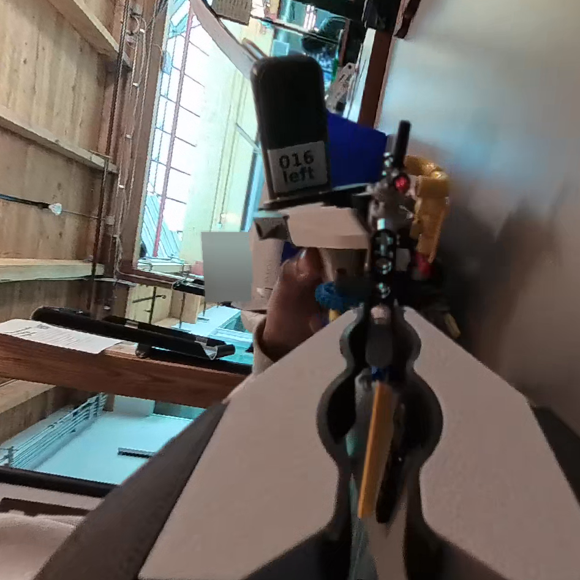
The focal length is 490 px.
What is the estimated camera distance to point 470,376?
0.095m

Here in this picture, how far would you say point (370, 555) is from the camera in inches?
11.62

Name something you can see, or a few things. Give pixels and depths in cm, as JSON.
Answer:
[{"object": "model", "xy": [430, 204], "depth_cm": 17.5}, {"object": "thin black beam", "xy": [382, 255], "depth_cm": 16.7}, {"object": "yellow strip", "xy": [376, 446], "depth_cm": 17.9}]

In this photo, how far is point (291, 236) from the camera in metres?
0.266

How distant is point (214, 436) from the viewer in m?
0.088

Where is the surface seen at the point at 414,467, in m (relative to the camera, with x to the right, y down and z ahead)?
(0.067, 0.094, 0.240)

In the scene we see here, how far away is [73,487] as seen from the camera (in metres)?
0.846

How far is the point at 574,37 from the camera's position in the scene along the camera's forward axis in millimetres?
169

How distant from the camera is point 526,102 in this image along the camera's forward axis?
20.3 cm

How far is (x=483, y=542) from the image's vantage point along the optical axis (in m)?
0.061
